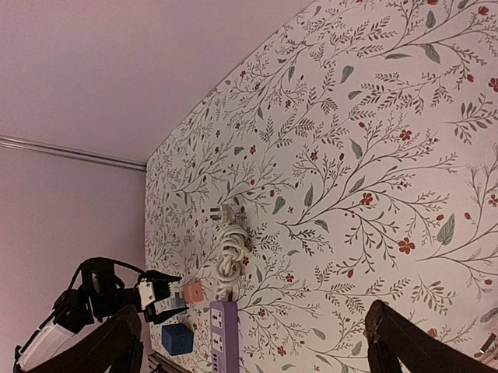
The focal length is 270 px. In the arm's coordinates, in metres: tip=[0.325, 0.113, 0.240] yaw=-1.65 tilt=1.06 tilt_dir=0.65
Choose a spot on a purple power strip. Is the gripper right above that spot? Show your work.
Purple power strip: at (223, 316)
Going straight down, the gripper lands at: (419, 267)
Gap right in the image: about -0.324 m
Gap up in the image: about -0.082 m
Image right, in the arm's axes = (cos(yaw), sin(yaw)) = (cos(-1.65), sin(-1.65)) = (-0.079, -0.997)
Image up, in the arm's axes = (-sin(yaw), cos(yaw)) = (0.997, -0.079)
Move = gap right * image right + gap up * image up = -0.324 * (-0.079, -0.997) + (-0.082) * (0.997, -0.079) = (-0.056, 0.330) m
Target = tip + move = (0.325, 0.113) + (-0.056, 0.330) = (0.269, 0.443) m
Distance to move = sqrt((-0.056)^2 + 0.330^2) = 0.335 m
Lined up (within 0.02 m)? 0.335 >= 0.02, so no
